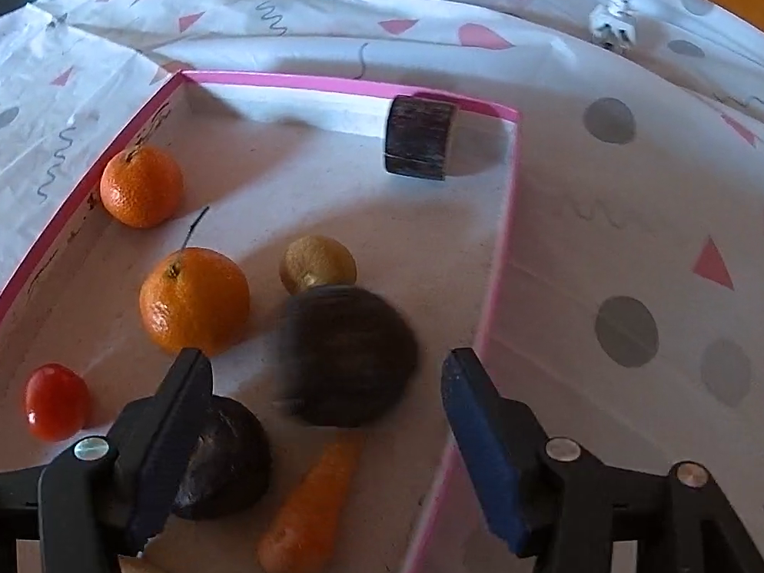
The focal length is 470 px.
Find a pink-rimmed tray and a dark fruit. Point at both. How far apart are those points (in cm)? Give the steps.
Pink-rimmed tray: at (282, 156), depth ≈ 23.2 cm
Dark fruit: at (346, 350), depth ≈ 13.6 cm
Gap across the image ≈ 7.7 cm
Depth gap = 23.2 - 13.6 = 9.6 cm
Distance = √(gap across the image² + depth gap²) = √(7.7² + 9.6²) = 12.3 cm
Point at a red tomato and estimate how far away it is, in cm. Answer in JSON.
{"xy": [56, 395], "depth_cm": 14.7}
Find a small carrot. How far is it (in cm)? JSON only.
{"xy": [299, 541], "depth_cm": 11.3}
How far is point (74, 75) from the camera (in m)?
0.342
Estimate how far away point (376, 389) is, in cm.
13.6
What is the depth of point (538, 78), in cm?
22.8
